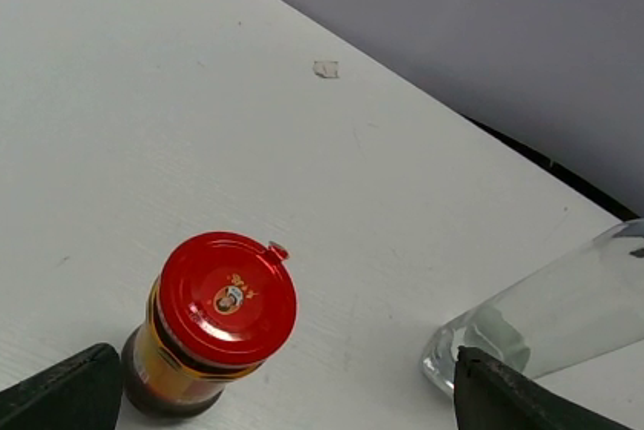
Operator: Is the red-capped jar at (x=223, y=300) inside 24 centimetres of the manipulator's finger tips?
Robot: yes
